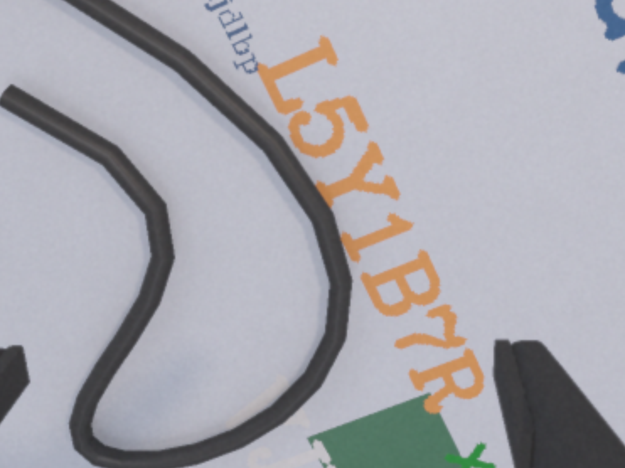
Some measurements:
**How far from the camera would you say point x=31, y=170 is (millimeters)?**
~218mm.

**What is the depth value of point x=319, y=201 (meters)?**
~0.209m.

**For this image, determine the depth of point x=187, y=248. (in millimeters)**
~223mm.

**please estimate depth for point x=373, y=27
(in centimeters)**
~19.5cm.

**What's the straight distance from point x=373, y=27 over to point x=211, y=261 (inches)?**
~3.1in.

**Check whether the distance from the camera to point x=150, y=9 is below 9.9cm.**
No.

